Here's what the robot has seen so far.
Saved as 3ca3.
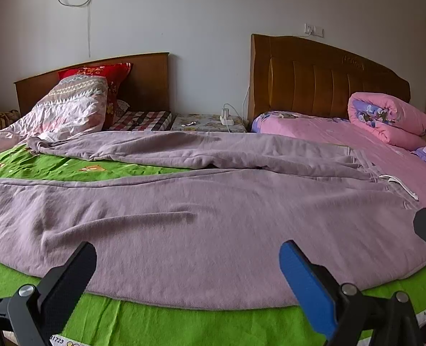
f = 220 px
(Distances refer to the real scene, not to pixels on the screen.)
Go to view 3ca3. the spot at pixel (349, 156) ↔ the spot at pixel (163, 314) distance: 22.0 inches.
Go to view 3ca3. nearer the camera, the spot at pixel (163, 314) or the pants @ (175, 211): The spot at pixel (163, 314).
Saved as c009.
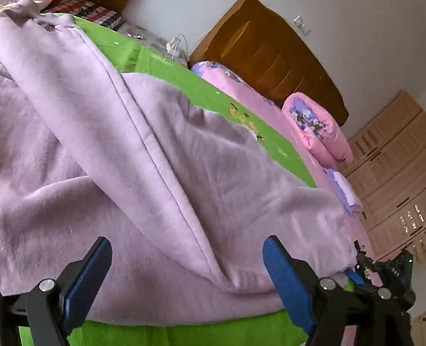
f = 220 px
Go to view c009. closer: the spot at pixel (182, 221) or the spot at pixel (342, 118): The spot at pixel (182, 221).
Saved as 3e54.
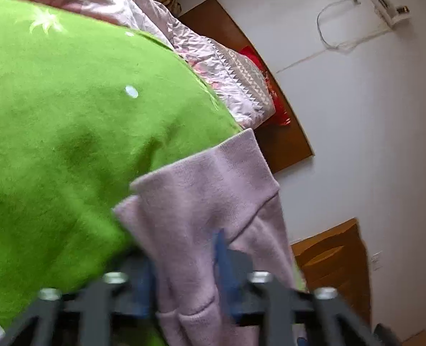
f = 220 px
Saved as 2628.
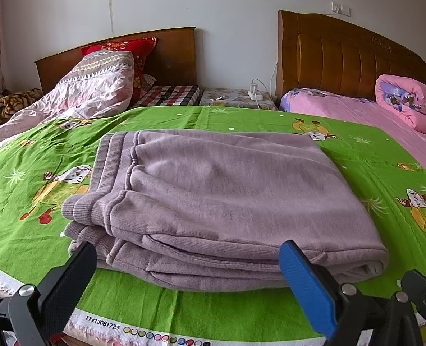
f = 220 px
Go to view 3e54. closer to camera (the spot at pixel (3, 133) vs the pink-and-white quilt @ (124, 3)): The spot at pixel (3, 133).
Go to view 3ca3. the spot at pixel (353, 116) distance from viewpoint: 55.6 inches.
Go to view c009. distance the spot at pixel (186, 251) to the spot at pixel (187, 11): 62.0 inches.
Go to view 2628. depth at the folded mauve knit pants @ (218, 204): 7.4 inches.
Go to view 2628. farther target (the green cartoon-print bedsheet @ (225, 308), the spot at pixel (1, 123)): The spot at pixel (1, 123).
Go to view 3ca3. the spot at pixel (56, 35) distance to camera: 49.0 inches.
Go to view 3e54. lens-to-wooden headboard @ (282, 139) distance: 60.0 inches.
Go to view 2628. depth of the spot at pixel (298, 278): 3.3 inches.
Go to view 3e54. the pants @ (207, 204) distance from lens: 5.5 inches.
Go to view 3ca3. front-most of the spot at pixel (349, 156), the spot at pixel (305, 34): The spot at pixel (349, 156).
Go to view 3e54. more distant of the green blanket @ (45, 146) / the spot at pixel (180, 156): The spot at pixel (180, 156).
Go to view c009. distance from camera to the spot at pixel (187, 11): 47.8 inches.
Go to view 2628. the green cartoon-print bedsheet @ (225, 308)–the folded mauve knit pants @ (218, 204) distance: 3.5 inches.
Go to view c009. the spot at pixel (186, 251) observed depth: 5.8 inches.
